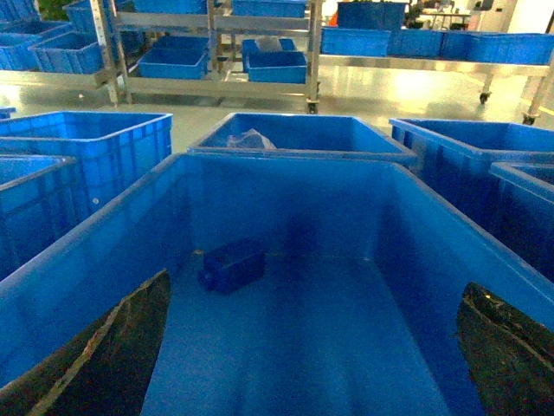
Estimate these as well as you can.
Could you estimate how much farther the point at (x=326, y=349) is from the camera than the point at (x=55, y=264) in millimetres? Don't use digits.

One hundred sixty-two millimetres

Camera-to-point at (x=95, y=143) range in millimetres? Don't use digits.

Five hundred seventy-four millimetres

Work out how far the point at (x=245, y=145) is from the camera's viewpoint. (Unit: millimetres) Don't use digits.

Seven hundred forty-six millimetres

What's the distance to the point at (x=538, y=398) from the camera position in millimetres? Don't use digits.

Seventy millimetres

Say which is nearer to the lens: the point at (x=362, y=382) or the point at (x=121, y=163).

The point at (x=362, y=382)

